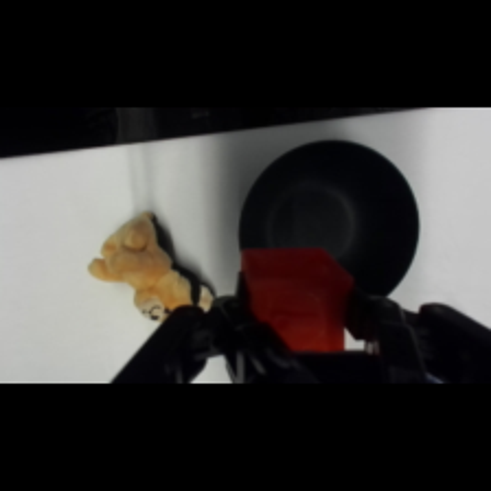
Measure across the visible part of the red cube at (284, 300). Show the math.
Physical size ≈ 5.0 cm
Opposite edges: (250, 300), (347, 300)
Apparent size = 347 - 250 = 97 px
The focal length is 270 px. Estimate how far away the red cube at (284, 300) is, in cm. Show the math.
Depth = focal length · physical size / apparent size = 270 · 5.0 / 97 = 13.9 cm
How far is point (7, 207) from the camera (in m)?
0.325
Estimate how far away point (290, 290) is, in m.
0.130
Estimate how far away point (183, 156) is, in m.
0.311
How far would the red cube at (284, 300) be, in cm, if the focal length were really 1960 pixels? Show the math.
Depth = focal length · physical size / apparent size = 1960 · 5.0 / 97 = 101.0 cm
